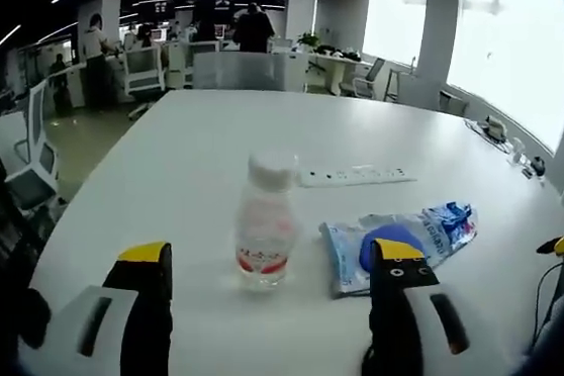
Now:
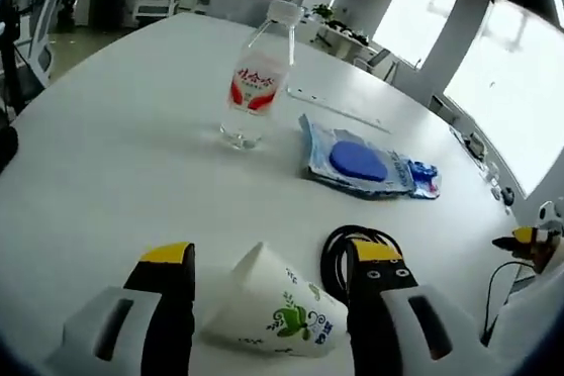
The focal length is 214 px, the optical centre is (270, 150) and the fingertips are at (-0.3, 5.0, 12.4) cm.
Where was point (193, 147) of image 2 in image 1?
[218, 298]
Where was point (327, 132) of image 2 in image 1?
[353, 229]
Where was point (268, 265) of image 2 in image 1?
out of view
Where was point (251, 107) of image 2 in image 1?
[264, 272]
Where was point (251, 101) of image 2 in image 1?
[262, 269]
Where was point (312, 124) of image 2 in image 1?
[335, 229]
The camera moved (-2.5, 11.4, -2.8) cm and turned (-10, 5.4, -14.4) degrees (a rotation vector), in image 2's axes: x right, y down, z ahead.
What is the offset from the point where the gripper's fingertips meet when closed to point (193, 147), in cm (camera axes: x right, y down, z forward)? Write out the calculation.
In image 1: (218, 298)
Lens distortion: too large to triangulate
Depth by eye ≈ 23.5 cm
Right of the camera ≈ -8.9 cm
Down from the camera ≈ -0.4 cm
From the fingertips = (right, down, depth) − fingertips = (-8.9, -0.4, 23.5) − (-0.3, 5.0, 12.4) = (-8.6, -5.4, 11.1) cm
Between the fingers? no
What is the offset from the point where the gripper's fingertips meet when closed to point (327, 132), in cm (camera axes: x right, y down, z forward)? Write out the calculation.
In image 1: (353, 229)
Lens distortion: too large to triangulate
Depth by eye ≈ 33.5 cm
Right of the camera ≈ 9.2 cm
Down from the camera ≈ -2.8 cm
From the fingertips = (right, down, depth) − fingertips = (9.2, -2.8, 33.5) − (-0.3, 5.0, 12.4) = (9.5, -7.8, 21.1) cm
Between the fingers? no
